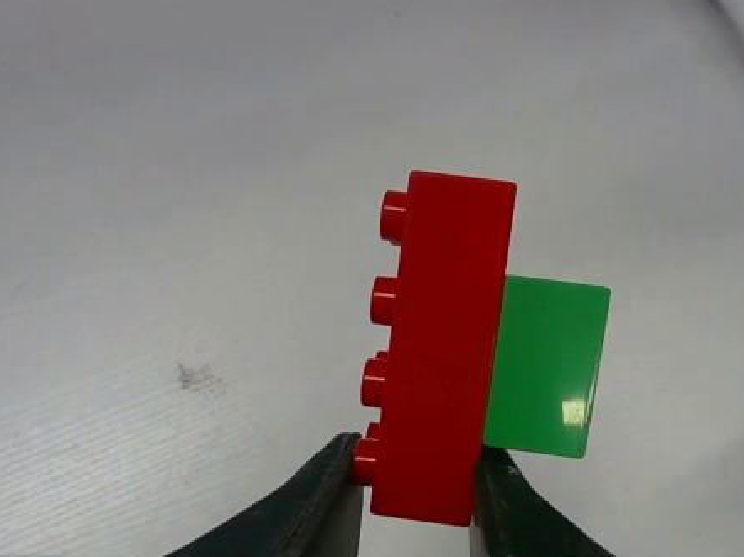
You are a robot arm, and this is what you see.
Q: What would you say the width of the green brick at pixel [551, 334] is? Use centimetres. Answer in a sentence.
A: The real width of the green brick at pixel [551, 334] is roughly 1.8 cm.
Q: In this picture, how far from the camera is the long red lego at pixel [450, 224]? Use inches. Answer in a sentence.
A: In this image, the depth of the long red lego at pixel [450, 224] is roughly 4.5 in.
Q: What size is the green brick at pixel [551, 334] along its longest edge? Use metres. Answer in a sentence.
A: In the real world, the longest dimension of the green brick at pixel [551, 334] is about 0.030 m.
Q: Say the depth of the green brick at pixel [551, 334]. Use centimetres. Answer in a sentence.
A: The range from the camera to the green brick at pixel [551, 334] is 11.5 cm.
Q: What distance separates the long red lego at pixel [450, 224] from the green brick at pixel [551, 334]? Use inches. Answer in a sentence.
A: In the real scene, the long red lego at pixel [450, 224] and the green brick at pixel [551, 334] are separated by 1.0 in, point to point.
